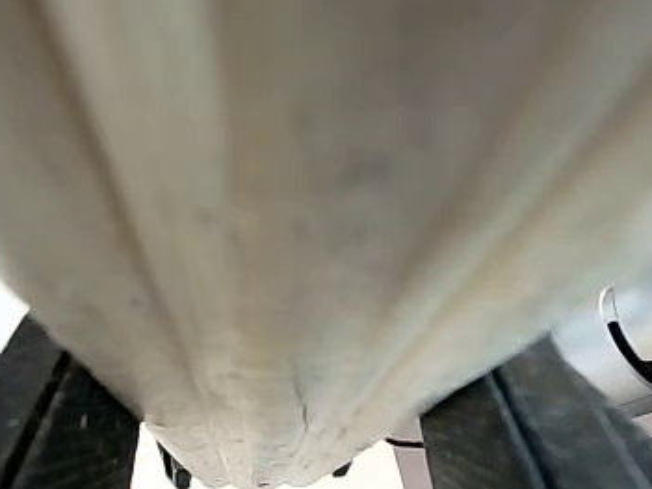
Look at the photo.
Which of point x=450, y=400 and point x=156, y=17 is at the front, depth-wise?
point x=156, y=17

Point x=634, y=51 — depth? No need to be exact. Spell it out.
forty-three millimetres

How far from the camera would you say point x=500, y=15 is? No need to be exact. Spell it out.
thirty-nine millimetres

Give me the direct distance from point x=188, y=365 to point x=500, y=15. No need to be exact. Spell it out.
forty-six millimetres

Can you measure point x=634, y=51 to point x=450, y=400? No need to be exact. Spell it out.
forty-five millimetres

Give the 3D distance separating point x=443, y=385 and point x=75, y=441. No need to be exact. Spell it out.
forty-three millimetres

